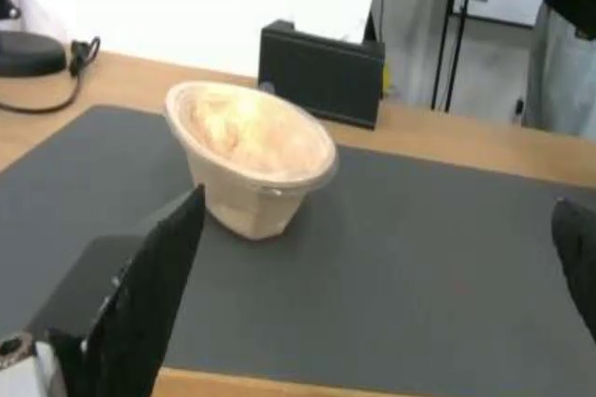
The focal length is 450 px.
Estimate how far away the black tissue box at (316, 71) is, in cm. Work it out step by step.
Physical span ≈ 19.6 cm
Opposite edges: (260, 59), (381, 87)
Span in the image = √((381 − 260)² + (87 − 59)²) = 124 px
Distance = focal length × physical span / span in the image = 450 × 19.6 / 124 = 71.1 cm
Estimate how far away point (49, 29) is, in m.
0.865
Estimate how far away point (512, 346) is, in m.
0.366
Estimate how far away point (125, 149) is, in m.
0.504
